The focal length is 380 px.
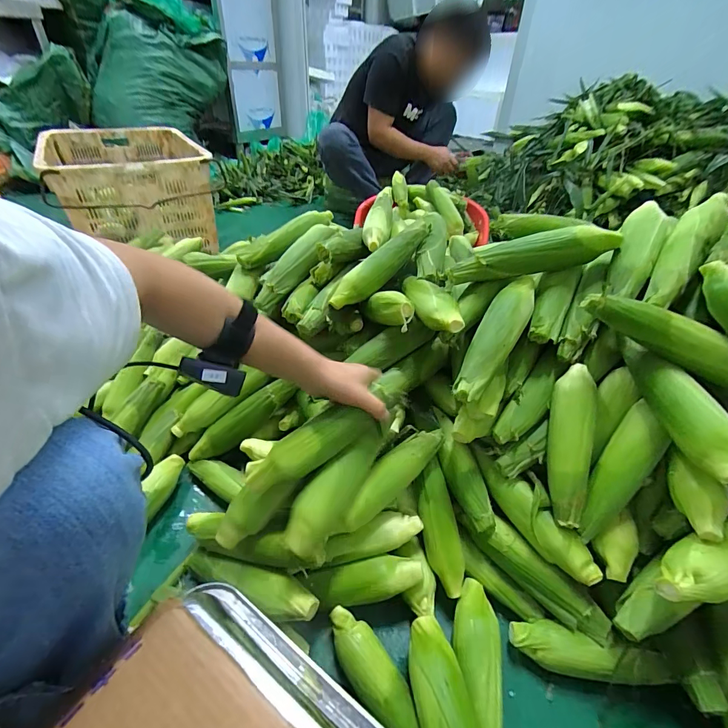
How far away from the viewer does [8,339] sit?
166 millimetres

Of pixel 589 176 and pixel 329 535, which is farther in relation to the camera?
pixel 589 176

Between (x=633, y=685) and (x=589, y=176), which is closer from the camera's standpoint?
(x=633, y=685)

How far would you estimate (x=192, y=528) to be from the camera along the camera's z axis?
1.862 feet

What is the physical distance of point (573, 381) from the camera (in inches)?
20.73

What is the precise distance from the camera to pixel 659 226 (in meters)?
0.55

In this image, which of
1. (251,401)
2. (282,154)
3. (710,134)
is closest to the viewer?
(251,401)

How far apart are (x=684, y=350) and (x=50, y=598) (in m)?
0.64

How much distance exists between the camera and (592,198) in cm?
150.0

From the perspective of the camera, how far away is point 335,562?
52.2cm

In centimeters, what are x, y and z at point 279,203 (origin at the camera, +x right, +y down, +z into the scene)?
(-46.8, -88.9, 209.0)

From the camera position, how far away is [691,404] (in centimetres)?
42.5

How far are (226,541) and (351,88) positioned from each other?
210.3 centimetres

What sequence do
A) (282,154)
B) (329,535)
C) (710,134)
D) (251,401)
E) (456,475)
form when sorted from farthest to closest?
(282,154) > (710,134) > (251,401) > (456,475) > (329,535)

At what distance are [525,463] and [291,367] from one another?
1.193ft

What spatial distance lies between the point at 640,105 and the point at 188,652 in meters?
2.21

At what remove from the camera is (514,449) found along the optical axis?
553 millimetres

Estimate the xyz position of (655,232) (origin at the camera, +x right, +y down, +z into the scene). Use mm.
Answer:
(421, -190, 545)

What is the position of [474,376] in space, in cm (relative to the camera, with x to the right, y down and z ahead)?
(14.6, 1.6, 49.6)

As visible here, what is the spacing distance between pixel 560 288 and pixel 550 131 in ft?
5.21

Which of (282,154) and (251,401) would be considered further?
(282,154)

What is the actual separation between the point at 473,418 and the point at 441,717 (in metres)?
0.34

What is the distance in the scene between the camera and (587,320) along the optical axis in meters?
0.55
